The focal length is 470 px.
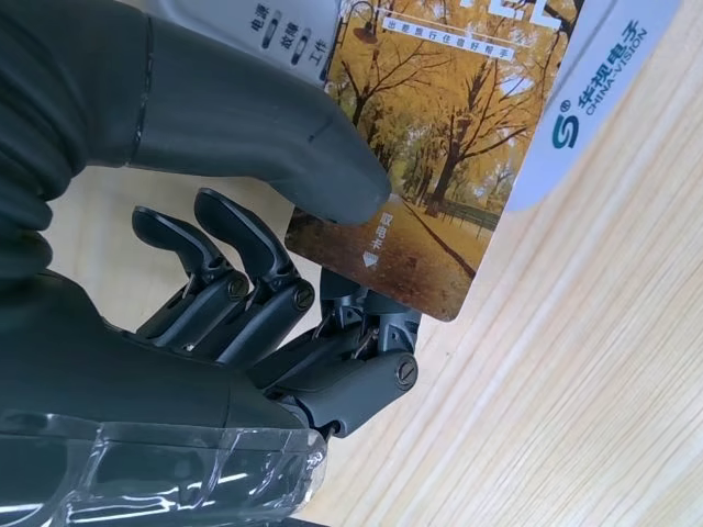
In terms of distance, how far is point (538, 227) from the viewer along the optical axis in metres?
0.158

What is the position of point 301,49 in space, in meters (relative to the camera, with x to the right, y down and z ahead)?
(-0.012, -0.052, 0.115)

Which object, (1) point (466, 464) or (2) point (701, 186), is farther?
(1) point (466, 464)

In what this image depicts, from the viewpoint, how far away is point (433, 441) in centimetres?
19.9

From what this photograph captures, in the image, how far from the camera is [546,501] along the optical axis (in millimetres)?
215

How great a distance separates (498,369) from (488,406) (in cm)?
1.9

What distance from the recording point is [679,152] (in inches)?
5.85

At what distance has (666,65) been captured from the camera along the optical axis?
13.8cm

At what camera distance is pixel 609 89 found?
0.401ft

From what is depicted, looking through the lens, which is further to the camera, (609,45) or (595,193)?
(595,193)

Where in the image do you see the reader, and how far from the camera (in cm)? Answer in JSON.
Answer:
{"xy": [591, 88], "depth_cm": 12.0}

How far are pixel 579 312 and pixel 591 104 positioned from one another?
3.23 inches

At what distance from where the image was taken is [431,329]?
0.176 m

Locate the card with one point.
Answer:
(438, 142)

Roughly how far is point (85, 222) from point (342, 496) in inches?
6.12

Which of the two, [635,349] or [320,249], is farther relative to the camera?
[635,349]

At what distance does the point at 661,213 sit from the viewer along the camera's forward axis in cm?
15.7

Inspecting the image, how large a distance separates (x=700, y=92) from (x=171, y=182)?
0.557 ft

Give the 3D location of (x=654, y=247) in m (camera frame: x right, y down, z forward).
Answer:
(0.108, -0.006, 0.162)
